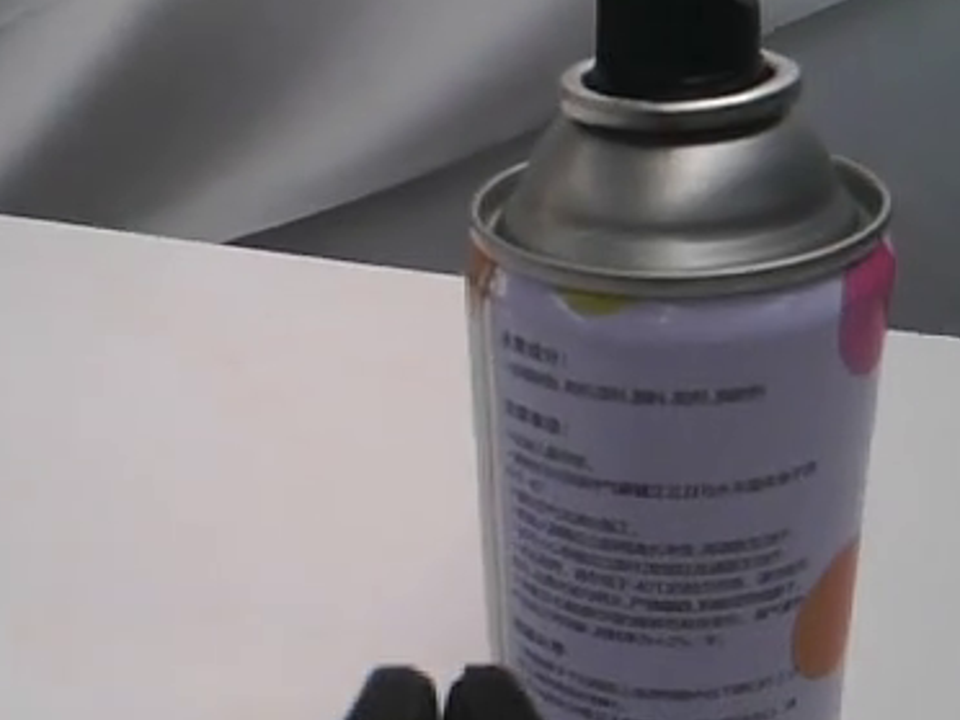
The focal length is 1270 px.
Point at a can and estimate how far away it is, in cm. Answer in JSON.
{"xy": [685, 264], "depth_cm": 16.0}
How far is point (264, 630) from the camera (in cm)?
31.6
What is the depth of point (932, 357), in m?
0.41
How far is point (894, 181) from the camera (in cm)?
68.8
